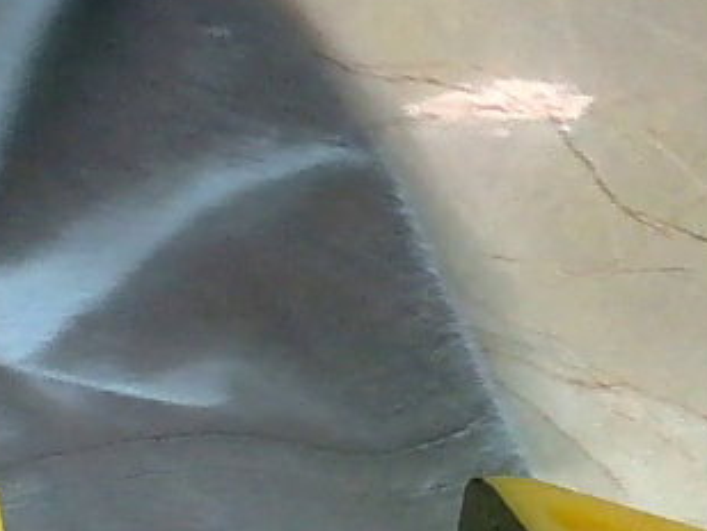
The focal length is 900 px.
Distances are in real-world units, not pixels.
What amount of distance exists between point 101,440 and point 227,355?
4.2 cm

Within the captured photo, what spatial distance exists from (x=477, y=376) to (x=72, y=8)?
0.070 meters

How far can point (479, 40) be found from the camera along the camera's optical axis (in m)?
0.096

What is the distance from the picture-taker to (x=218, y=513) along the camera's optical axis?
155 millimetres

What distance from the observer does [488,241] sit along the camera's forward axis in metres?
0.111

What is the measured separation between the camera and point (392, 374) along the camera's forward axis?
12.3 centimetres

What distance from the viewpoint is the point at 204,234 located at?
0.387 feet

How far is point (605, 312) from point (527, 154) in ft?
0.073

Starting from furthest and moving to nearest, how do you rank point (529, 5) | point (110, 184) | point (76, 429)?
point (76, 429)
point (110, 184)
point (529, 5)

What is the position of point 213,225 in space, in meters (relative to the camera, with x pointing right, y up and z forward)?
(-0.018, 0.005, 0.117)

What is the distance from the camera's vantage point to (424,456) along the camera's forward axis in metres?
0.131

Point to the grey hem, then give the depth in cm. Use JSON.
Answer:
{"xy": [250, 486], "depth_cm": 14.8}

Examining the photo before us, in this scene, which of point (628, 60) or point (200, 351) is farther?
point (200, 351)

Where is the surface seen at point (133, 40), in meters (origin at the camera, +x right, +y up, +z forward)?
(-0.026, 0.027, 0.105)

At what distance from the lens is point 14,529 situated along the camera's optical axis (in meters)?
0.175

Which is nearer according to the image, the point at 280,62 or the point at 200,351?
the point at 280,62

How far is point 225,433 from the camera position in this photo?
0.468 ft

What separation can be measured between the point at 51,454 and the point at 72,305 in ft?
0.160
